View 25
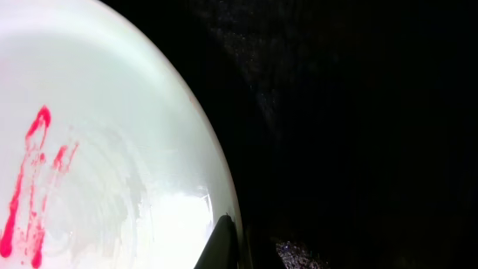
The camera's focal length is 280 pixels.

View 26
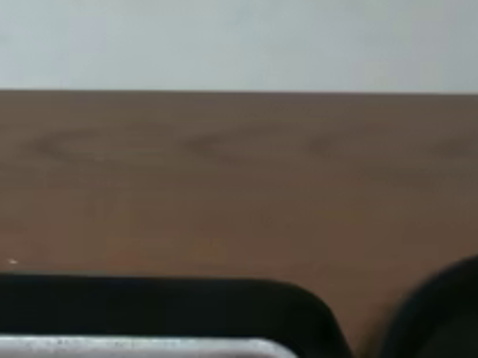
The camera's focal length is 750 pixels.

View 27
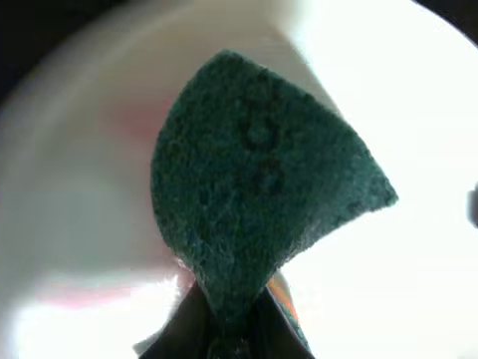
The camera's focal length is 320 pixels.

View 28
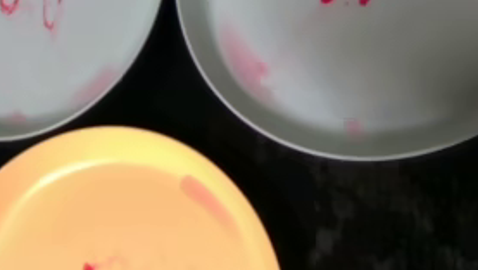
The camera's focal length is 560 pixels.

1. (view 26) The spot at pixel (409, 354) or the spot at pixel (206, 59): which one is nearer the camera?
The spot at pixel (409, 354)
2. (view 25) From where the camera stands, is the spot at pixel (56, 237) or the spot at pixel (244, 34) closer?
The spot at pixel (244, 34)
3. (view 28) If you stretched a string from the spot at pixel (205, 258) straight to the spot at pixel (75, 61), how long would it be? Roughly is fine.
13 cm
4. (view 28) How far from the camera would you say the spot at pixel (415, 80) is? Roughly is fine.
24 cm
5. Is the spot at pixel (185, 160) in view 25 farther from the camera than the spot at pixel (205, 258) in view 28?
No
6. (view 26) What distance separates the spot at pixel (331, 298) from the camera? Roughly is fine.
41 cm
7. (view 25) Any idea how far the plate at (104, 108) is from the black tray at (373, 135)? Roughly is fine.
9 cm
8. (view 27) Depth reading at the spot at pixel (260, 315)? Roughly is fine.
7 cm
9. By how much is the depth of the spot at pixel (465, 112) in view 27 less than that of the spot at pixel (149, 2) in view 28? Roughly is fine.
16 cm
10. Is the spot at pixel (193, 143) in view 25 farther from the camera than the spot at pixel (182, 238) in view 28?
No
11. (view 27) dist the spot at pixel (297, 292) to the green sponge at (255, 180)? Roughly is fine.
7 cm
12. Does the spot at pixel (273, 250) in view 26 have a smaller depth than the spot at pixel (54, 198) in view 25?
No
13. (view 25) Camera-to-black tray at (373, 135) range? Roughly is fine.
9 cm
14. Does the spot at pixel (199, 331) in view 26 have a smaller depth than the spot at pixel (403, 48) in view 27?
No
